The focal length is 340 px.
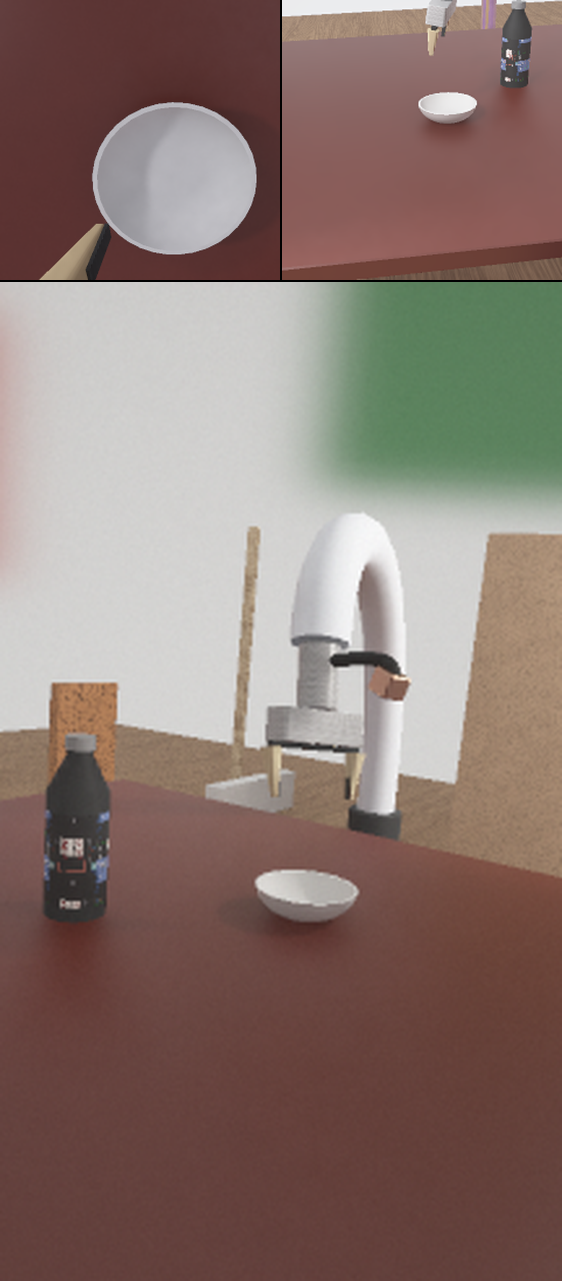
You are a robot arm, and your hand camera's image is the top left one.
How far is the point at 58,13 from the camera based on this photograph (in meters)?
0.240

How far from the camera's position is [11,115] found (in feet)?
0.855

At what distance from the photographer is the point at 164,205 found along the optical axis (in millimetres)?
262

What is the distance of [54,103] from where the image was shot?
0.837 feet

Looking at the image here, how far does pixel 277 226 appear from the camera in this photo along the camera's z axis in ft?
0.858

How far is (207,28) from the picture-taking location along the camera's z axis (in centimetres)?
23.0

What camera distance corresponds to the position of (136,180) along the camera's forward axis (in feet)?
0.848
